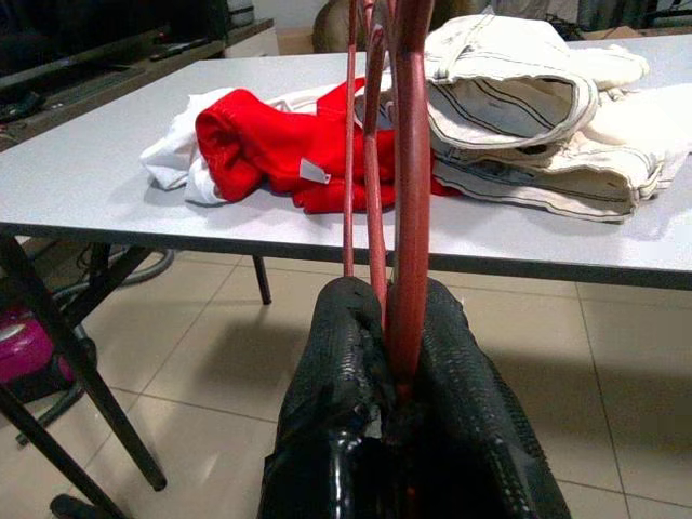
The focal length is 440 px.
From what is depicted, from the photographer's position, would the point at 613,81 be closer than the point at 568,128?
No

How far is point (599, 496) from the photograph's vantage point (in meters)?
0.83

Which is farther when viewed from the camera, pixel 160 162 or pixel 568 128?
pixel 160 162

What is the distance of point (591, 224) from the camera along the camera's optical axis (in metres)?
0.31

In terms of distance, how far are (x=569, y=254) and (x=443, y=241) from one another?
0.08m

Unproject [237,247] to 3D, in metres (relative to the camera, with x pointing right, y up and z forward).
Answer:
(-0.084, 0.008, 0.346)

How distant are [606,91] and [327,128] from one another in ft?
1.00

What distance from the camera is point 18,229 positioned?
1.343 feet

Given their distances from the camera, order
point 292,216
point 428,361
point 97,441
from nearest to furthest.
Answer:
point 428,361
point 292,216
point 97,441

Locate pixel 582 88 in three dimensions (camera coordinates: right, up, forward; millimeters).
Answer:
(148, 104, 265)

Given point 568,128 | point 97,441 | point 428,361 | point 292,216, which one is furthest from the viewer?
point 97,441

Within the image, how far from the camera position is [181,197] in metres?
0.41

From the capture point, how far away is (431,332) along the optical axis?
66mm

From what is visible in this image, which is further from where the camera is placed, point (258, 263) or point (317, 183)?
point (258, 263)

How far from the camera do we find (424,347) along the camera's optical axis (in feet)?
0.21

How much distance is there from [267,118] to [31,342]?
1.06 meters

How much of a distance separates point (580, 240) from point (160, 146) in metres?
0.37

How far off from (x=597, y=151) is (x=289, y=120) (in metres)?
0.26

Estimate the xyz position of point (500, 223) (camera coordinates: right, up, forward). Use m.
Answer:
(0.118, 0.025, 0.325)

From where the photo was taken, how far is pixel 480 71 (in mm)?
296

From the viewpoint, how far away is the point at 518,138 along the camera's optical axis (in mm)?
309

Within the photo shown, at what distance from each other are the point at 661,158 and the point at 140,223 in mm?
417

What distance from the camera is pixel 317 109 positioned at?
1.500 ft
